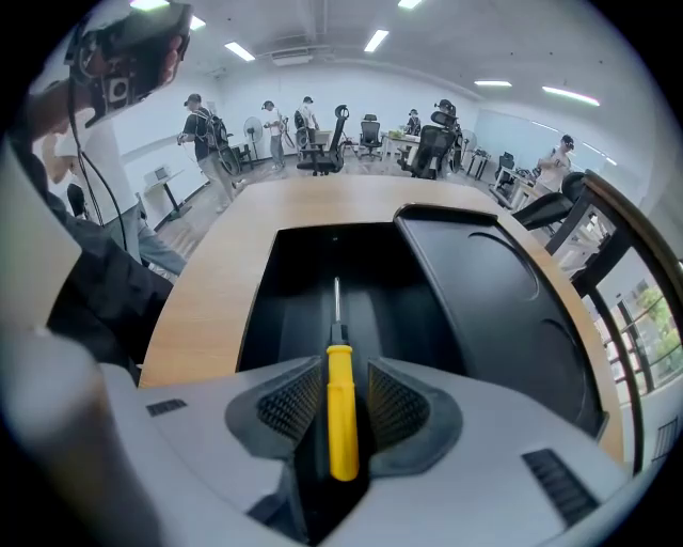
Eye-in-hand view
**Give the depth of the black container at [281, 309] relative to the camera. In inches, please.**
Maybe 6.0 in.

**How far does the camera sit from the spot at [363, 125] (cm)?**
315.8 cm from the camera.

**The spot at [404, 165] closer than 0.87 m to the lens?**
no

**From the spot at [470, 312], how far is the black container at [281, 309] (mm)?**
Somewhere around 157 mm.

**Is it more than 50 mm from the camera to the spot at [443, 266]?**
yes

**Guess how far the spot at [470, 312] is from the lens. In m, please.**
Approximately 0.084 m.

